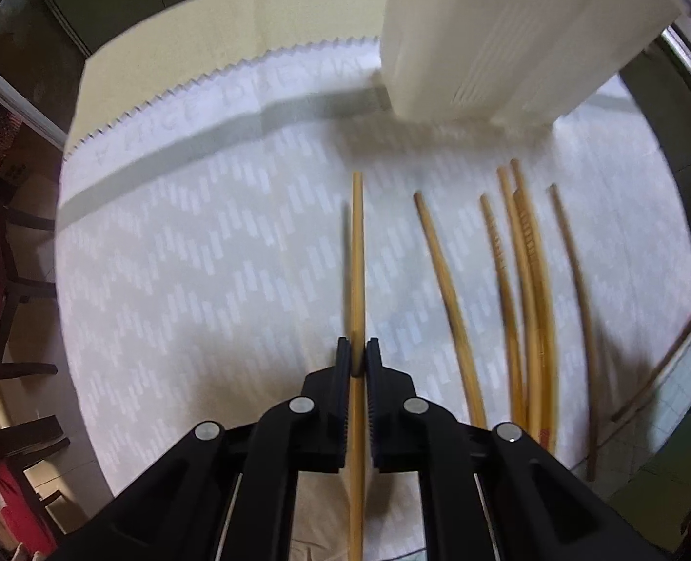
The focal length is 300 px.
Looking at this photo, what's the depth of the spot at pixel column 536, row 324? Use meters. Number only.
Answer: 0.146
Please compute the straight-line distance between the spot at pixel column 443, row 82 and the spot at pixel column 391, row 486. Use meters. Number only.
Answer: 0.215
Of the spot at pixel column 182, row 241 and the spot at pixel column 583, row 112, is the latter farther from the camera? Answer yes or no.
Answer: yes
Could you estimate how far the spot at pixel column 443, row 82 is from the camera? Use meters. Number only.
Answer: 0.121
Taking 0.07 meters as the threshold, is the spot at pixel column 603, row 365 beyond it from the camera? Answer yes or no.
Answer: yes
